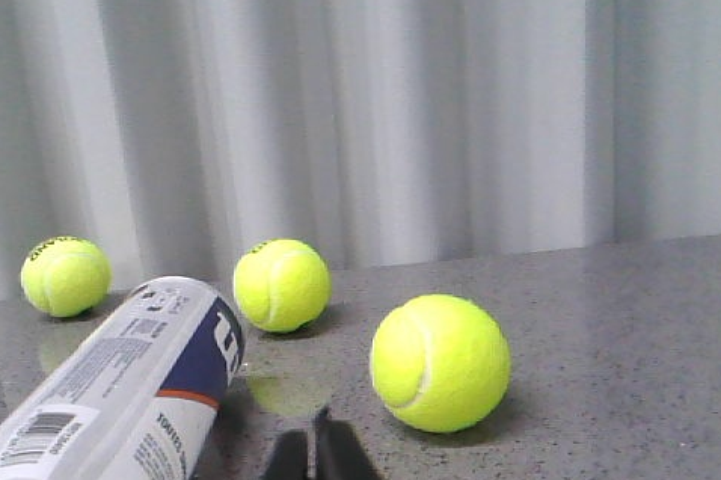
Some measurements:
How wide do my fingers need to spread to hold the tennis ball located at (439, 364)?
Somewhere near 66 mm.
